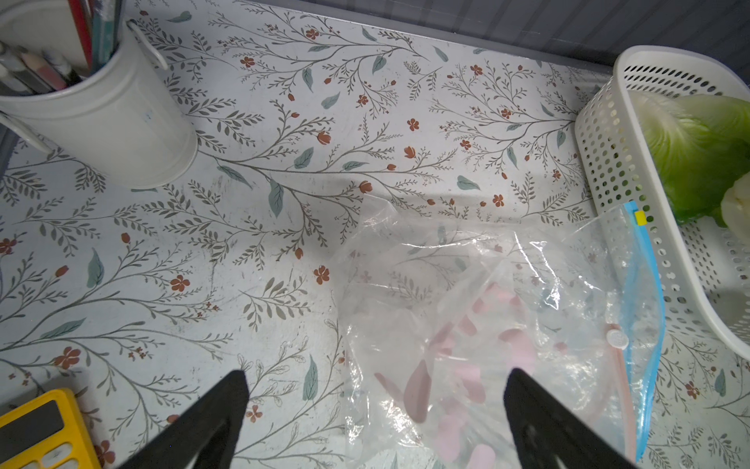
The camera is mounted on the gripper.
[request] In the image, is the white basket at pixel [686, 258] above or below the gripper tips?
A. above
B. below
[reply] A
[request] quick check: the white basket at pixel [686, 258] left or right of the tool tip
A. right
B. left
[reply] A
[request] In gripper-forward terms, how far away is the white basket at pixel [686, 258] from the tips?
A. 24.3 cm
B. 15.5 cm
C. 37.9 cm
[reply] B
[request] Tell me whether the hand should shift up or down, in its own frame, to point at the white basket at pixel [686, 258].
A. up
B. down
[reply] B
